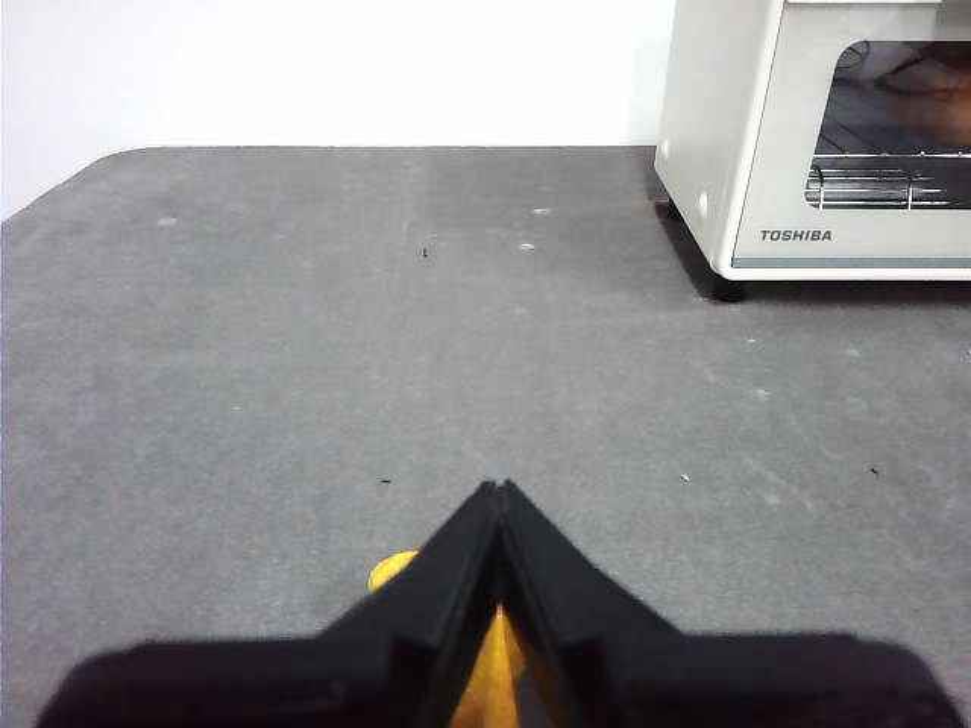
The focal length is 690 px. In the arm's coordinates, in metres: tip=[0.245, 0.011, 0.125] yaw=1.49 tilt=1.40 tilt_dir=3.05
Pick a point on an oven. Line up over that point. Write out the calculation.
Oven: at (813, 158)
Spot straight below the gripper: below the image
Offset right in the image: about 0.170 m
Offset up in the image: about 0.284 m
Image right, in the arm's axes = (cos(yaw), sin(yaw)) = (cos(1.49), sin(1.49)) = (0.081, 0.997)
Image up, in the arm's axes = (-sin(yaw), cos(yaw)) = (-0.997, 0.081)
Move = offset right * image right + offset up * image up = 0.170 * (0.081, 0.997) + 0.284 * (-0.997, 0.081) = (-0.269, 0.192) m
Goal = tip + move = (0.245, 0.011) + (-0.269, 0.192) = (-0.024, 0.203) m
Distance to move = sqrt((-0.269)^2 + 0.192^2) = 0.330 m
Already lined up (within 0.02 m)? 0.330 >= 0.02, so no
